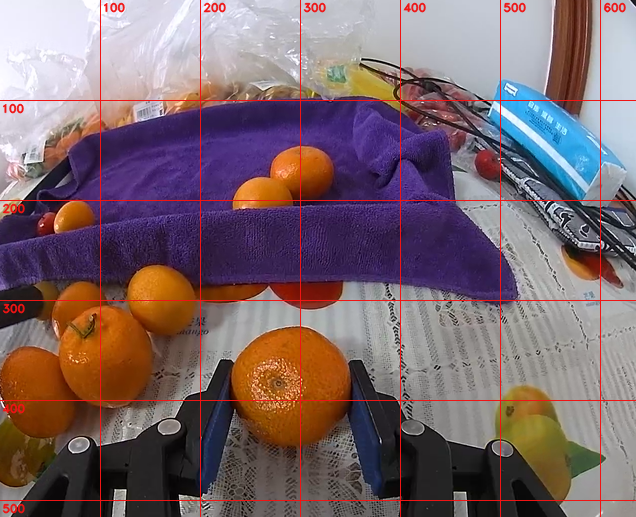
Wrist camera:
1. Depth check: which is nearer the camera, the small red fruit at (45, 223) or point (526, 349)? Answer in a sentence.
In this photo, of the small red fruit at (45, 223) and point (526, 349), the one closer to the camera is point (526, 349).
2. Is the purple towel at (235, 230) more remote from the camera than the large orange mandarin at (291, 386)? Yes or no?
yes
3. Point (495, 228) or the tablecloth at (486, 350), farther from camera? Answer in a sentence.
Ranking point (495, 228) and the tablecloth at (486, 350) by depth, the farther comes out as point (495, 228).
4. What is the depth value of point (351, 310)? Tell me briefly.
From the lens, point (351, 310) is about 148 millimeters away.
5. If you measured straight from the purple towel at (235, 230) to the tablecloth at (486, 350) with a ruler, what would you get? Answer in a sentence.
The purple towel at (235, 230) and the tablecloth at (486, 350) sit about 135 millimeters from each other.
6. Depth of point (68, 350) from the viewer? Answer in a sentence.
Relative to the camera, point (68, 350) sits at a depth of 87 millimeters.
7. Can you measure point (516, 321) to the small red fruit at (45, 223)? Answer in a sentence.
The small red fruit at (45, 223) lies at a distance from point (516, 321) of about 335 millimeters.
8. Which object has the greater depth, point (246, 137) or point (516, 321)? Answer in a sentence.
Between point (246, 137) and point (516, 321), the one lying at greater depth is point (246, 137).
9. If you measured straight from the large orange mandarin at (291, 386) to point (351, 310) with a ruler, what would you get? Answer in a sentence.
The straight-line distance between the large orange mandarin at (291, 386) and point (351, 310) is 66 millimeters.
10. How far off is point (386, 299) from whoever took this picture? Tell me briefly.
Measured from the camera, point (386, 299) is 152 millimeters away.
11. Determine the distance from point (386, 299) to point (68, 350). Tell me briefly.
Point (386, 299) and point (68, 350) are 147 millimeters apart.
